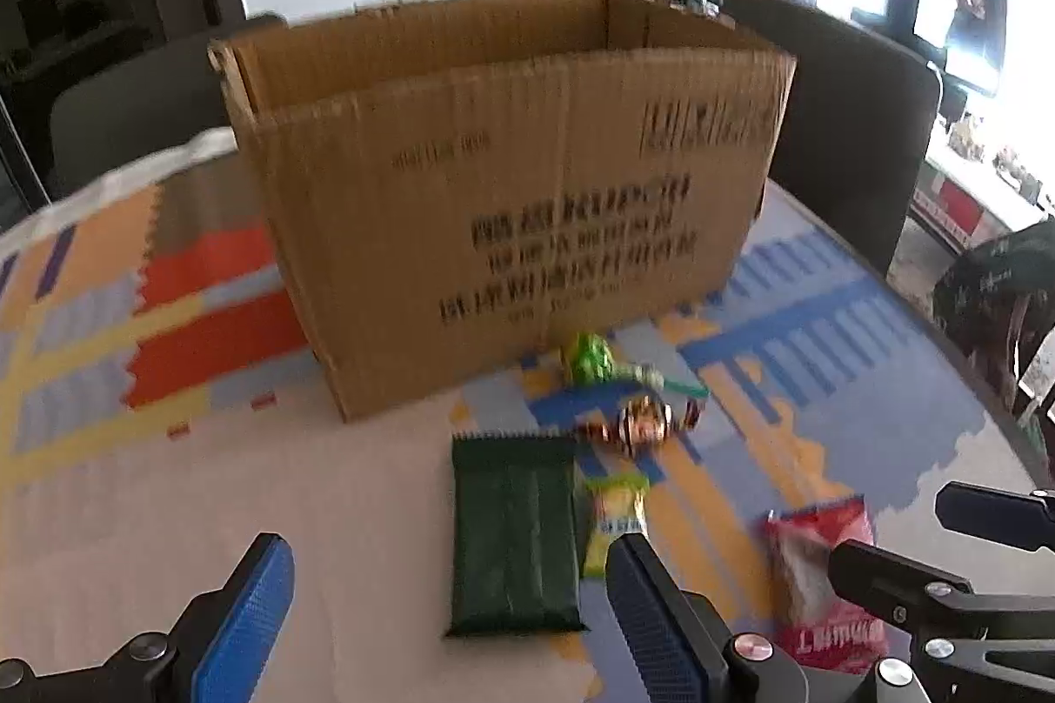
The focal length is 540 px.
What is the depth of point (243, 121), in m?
0.132
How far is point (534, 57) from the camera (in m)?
0.270
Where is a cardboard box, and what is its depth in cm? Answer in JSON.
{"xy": [487, 178], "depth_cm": 16.9}
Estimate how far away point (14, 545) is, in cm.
21.8
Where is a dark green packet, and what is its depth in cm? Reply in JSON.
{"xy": [516, 485], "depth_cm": 21.3}
